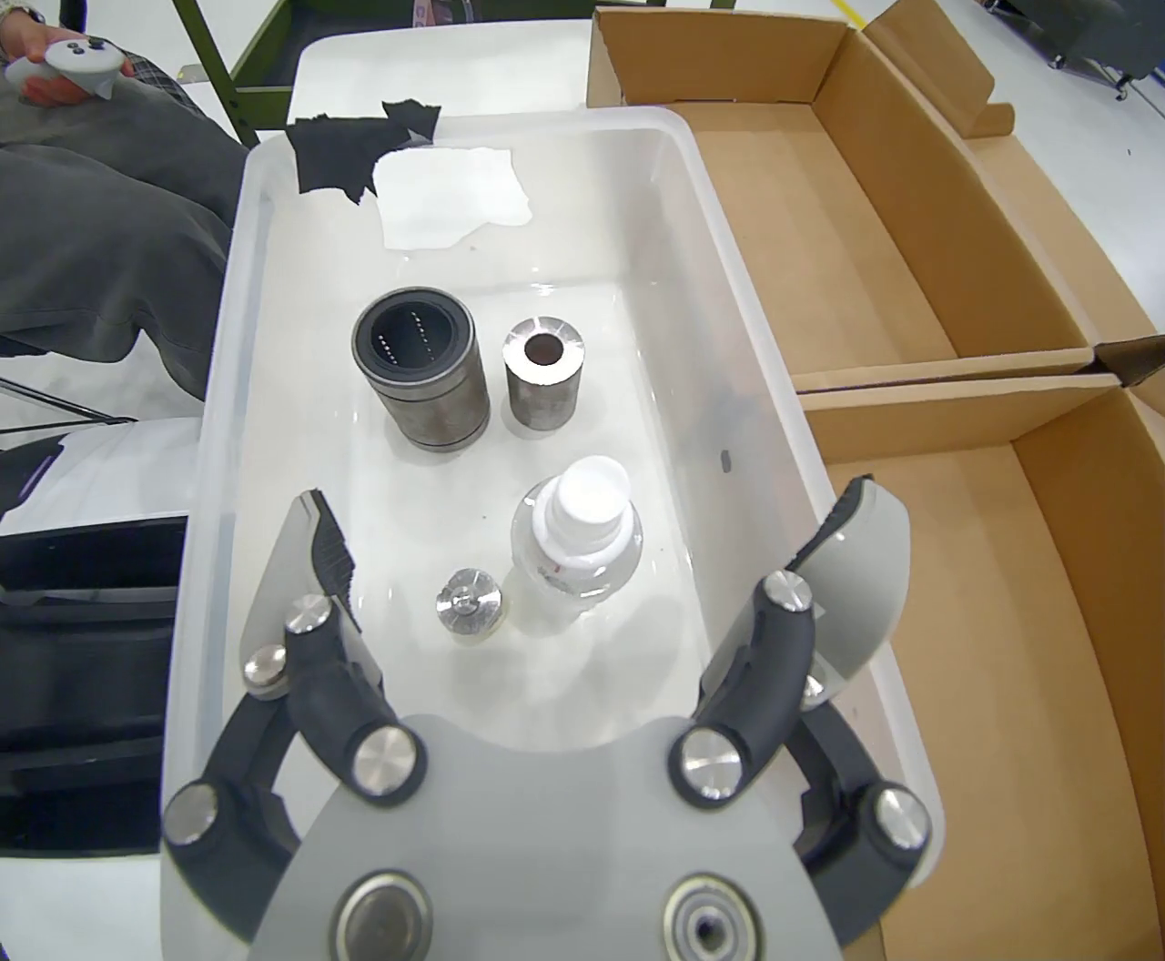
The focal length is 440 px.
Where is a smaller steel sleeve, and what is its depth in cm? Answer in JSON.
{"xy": [541, 371], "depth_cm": 19.9}
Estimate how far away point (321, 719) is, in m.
0.07
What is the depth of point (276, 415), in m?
0.18
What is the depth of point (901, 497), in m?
0.23
